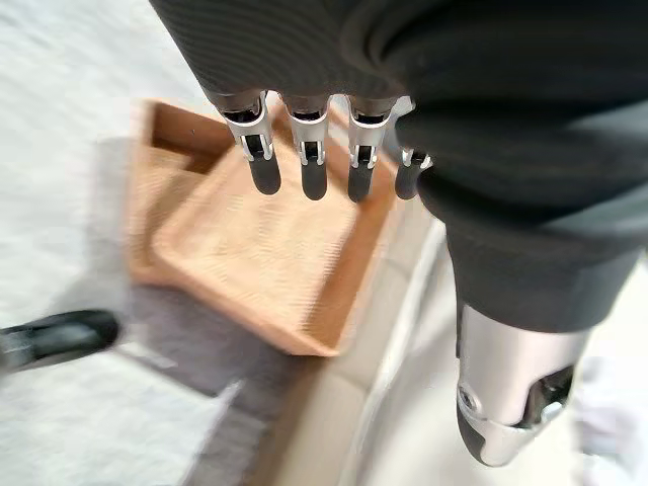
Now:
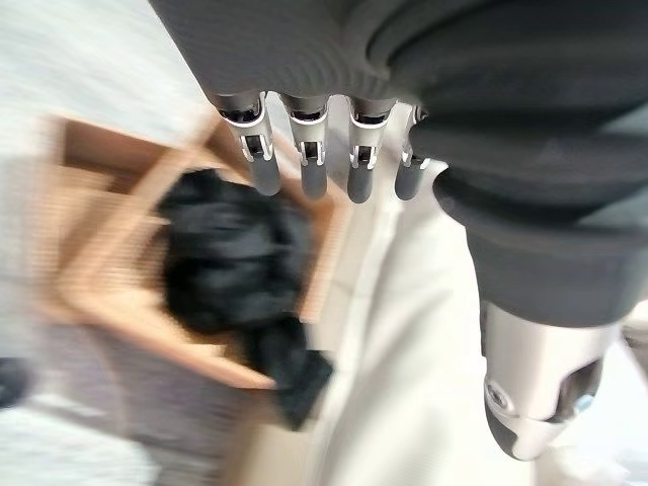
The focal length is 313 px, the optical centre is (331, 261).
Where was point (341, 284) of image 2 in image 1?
[396, 264]
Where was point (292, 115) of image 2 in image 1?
on the gripper
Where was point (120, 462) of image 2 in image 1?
[188, 411]
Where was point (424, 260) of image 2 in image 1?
hidden
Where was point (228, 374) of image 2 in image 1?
[287, 338]
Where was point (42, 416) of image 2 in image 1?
[127, 363]
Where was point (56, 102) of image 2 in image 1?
[146, 90]
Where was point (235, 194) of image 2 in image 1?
hidden
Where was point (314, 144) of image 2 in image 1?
on the gripper
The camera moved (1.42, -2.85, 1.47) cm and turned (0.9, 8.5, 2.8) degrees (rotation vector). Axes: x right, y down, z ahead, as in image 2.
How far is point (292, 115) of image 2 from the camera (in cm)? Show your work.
Match in image 1: it moves with the camera, so can't triangulate
Depth ≈ 13.5 cm
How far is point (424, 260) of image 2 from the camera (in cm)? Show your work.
Match in image 1: hidden, so can't triangulate
Depth ≈ 54.4 cm
